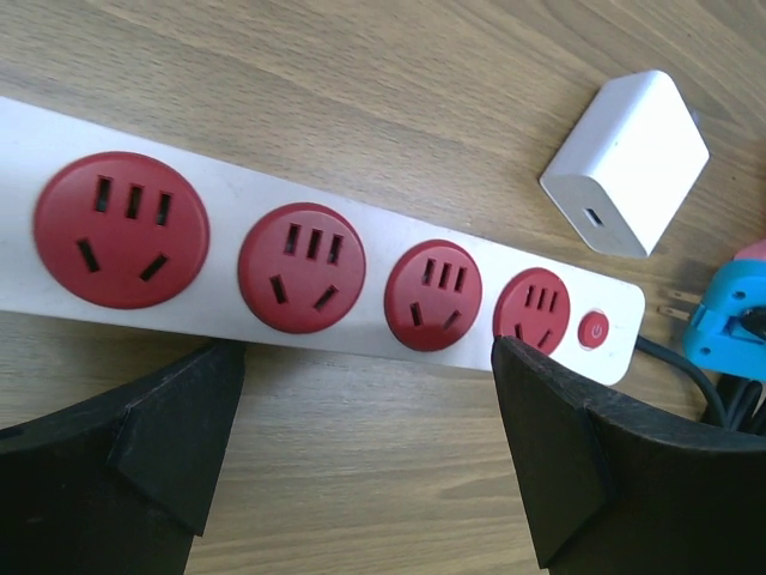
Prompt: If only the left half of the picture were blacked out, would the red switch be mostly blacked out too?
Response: no

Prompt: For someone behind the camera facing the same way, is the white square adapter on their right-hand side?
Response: yes

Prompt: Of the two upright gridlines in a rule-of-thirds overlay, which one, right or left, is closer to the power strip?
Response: right

